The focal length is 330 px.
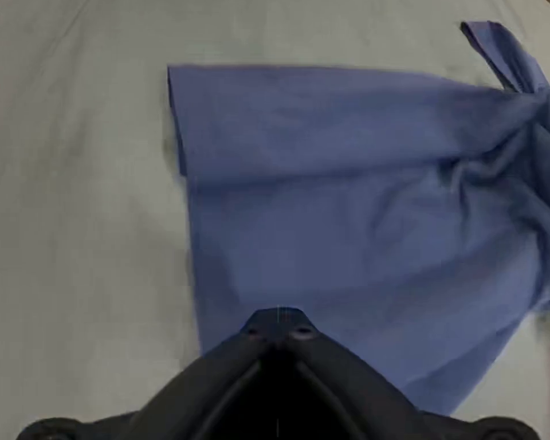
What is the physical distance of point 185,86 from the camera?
18.2 cm

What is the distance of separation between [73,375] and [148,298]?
5.6cm

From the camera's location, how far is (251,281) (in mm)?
161

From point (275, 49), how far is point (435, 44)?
0.167 meters

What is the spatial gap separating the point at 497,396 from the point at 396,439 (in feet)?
0.679

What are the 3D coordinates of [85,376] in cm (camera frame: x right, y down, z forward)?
(-8.9, 7.7, 12.9)

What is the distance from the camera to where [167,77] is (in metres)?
0.182

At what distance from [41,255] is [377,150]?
202 millimetres

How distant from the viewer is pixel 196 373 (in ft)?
0.248

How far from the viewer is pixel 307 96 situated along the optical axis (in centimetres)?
19.2

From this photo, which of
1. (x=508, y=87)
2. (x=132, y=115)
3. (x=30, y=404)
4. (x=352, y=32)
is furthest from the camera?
(x=508, y=87)

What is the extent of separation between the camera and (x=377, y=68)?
221mm

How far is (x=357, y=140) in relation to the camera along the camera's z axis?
0.193 meters

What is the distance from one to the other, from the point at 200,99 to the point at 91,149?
0.070m

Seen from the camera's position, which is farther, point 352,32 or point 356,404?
point 352,32

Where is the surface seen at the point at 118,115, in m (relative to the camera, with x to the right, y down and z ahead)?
(-0.092, -0.059, 0.169)

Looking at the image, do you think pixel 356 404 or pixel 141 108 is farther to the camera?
pixel 141 108

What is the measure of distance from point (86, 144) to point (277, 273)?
0.127 meters

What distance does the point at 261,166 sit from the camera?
177mm

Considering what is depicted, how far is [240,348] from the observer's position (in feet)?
0.284

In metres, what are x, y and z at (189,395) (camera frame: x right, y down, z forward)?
(-0.019, 0.041, 0.067)

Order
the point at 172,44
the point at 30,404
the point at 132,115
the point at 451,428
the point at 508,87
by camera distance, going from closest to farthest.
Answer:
the point at 451,428
the point at 30,404
the point at 132,115
the point at 172,44
the point at 508,87

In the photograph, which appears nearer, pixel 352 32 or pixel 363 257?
pixel 363 257
